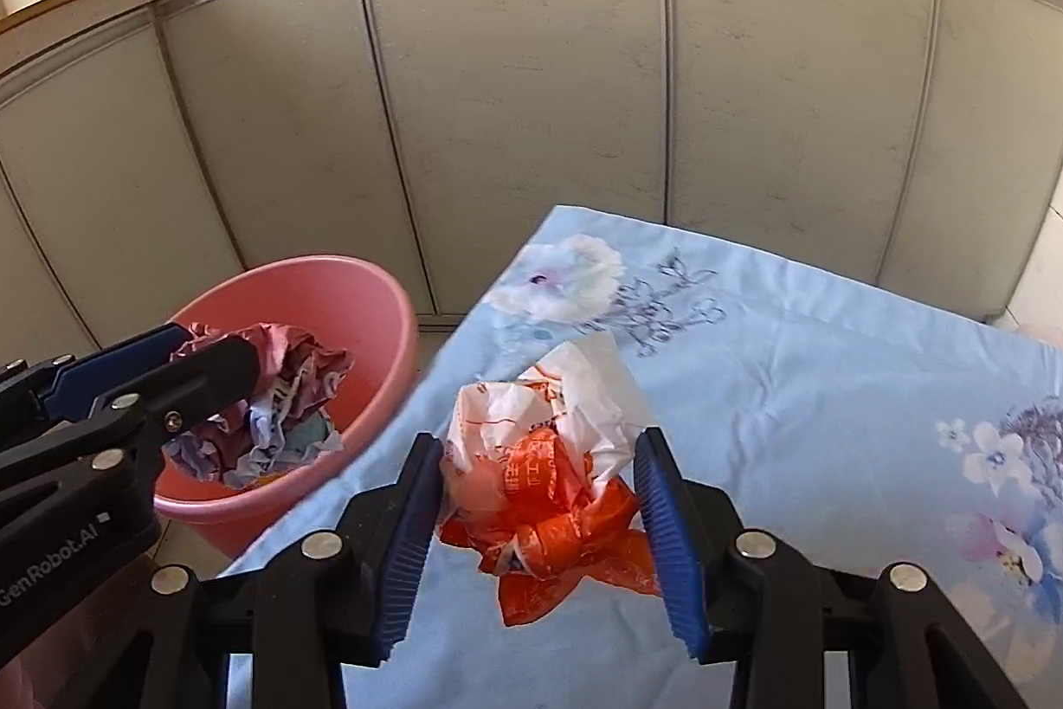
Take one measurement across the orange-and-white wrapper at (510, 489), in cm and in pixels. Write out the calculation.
True size: about 4.1 cm
Opposite edges: (446, 504), (629, 463)
Apparent size = sqrt((629 - 446)^2 + (504 - 463)^2) = 188 px
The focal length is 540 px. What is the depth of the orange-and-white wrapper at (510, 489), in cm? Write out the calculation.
Distance = focal length * true size / apparent size = 540 * 4.1 / 188 = 11.8 cm
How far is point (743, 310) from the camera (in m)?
0.301
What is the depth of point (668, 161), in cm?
72.9
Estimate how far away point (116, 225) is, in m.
0.602
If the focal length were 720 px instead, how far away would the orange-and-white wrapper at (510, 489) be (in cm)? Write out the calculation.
Distance = focal length * true size / apparent size = 720 * 4.1 / 188 = 15.7 cm
